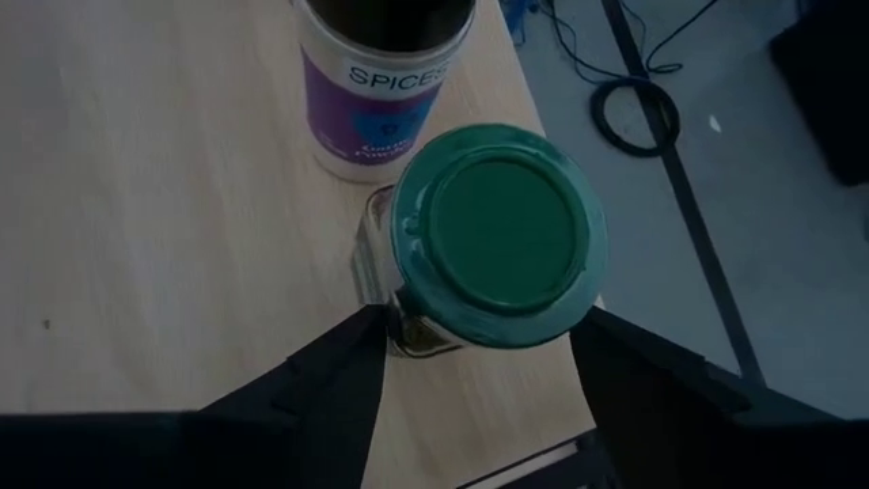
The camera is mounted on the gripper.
In top-left-origin pixel coordinates, is the y of the purple-labelled jar at <382, 45> minus the y of the green jar at <481, 251> positive or negative? Format: JSON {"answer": "negative"}
Scanning the photo from top to bottom, do you reach the green jar at <481, 251> before the purple-labelled jar at <382, 45>? Format: JSON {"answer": "no"}
